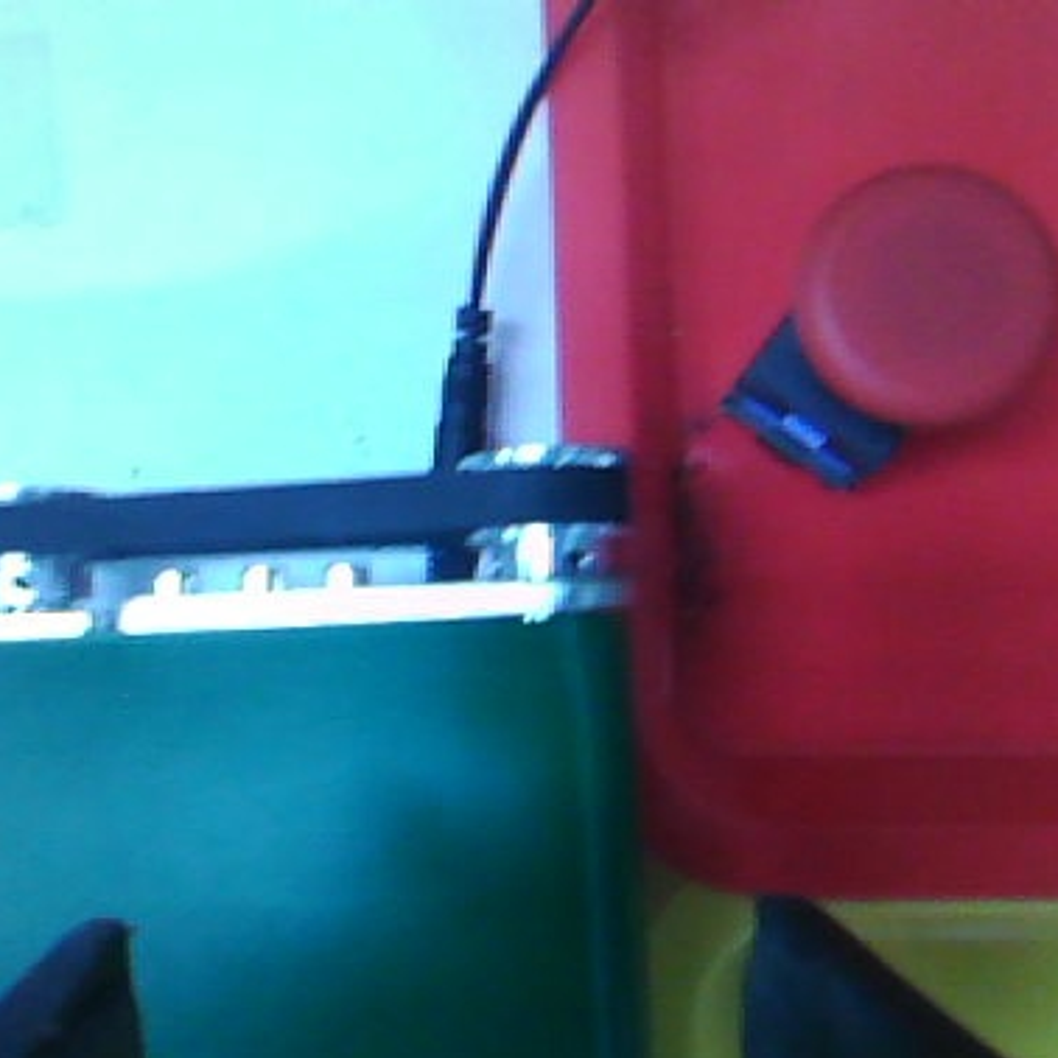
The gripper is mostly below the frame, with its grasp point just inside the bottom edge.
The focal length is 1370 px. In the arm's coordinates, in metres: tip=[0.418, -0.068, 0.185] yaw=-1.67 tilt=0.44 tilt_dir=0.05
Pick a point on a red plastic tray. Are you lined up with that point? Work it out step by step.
Red plastic tray: at (1031, 664)
Spot straight below the gripper: (507, 896)
Error right in the image ≈ 0.100 m
Error up in the image ≈ 0.036 m
Image right, in the arm's axes = (cos(yaw), sin(yaw)) = (cos(-1.67), sin(-1.67)) = (-0.099, -0.995)
Image up, in the arm's axes = (-sin(yaw), cos(yaw)) = (0.995, -0.099)
Move = error right × image right + error up × image up = 0.100 × (-0.099, -0.995) + 0.036 × (0.995, -0.099) = (0.026, -0.103) m
Target = tip + move = (0.418, -0.068) + (0.026, -0.103) = (0.444, -0.171) m
Distance to move = √(0.026² + (-0.103)²) = 0.106 m
Lined up (within 0.02 m)? 0.106 ≥ 0.02, so no
